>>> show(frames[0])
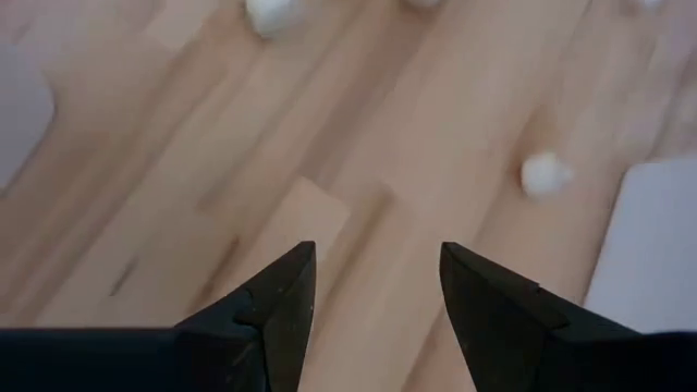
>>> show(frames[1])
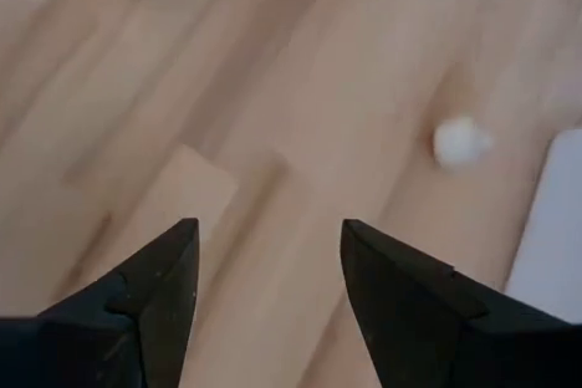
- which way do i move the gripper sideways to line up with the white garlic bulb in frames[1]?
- right
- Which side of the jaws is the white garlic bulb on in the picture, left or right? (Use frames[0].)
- right
